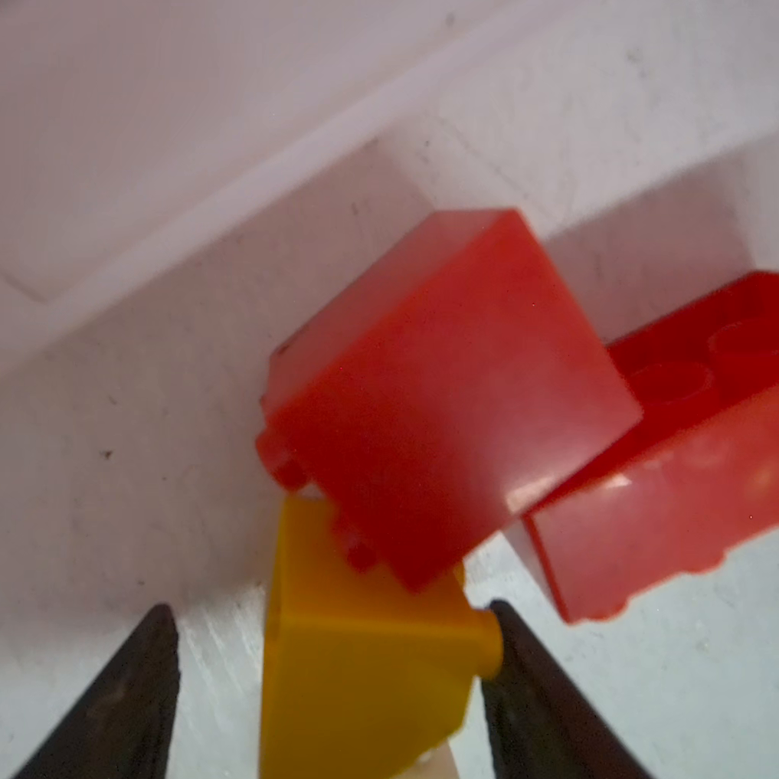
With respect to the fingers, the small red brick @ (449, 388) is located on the right.
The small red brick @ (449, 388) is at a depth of 6.5 cm.
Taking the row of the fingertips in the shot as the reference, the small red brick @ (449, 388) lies above it.
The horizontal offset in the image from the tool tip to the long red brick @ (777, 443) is 6.2 cm to the right.
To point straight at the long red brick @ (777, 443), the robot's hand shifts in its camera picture up.
